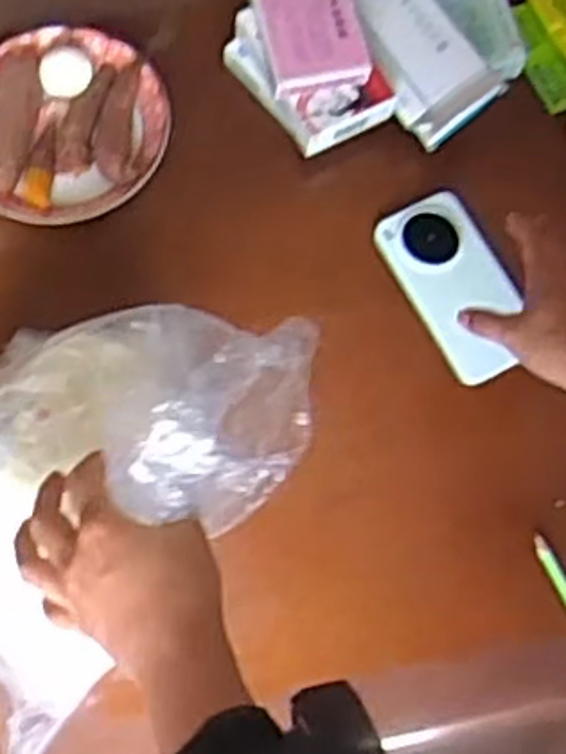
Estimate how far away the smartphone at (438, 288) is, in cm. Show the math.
Edge pixels: (406, 205), (510, 371)
Real size across the view ≈ 14.2 cm
Apparent size = √((510 − 406)² + (371 − 205)²) = 196 px
Focal length ≈ 1090 px
Depth = focal length × real size / apparent size = 1090 × 14.2 / 196 = 79.0 cm
